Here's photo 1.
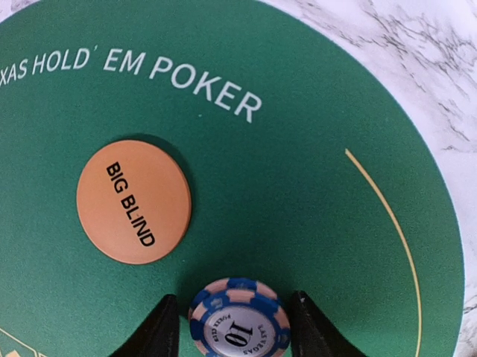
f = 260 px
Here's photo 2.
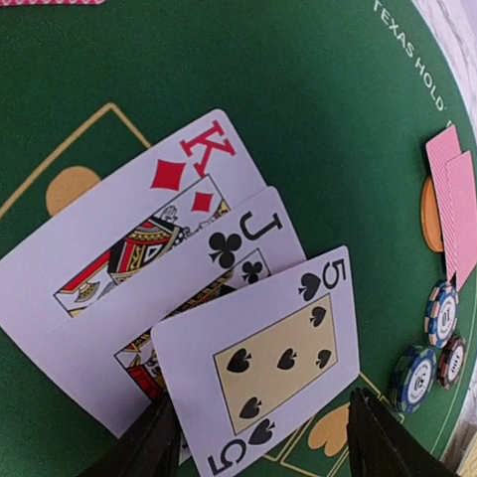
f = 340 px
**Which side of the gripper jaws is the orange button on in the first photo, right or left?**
left

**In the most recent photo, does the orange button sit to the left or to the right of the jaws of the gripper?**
right

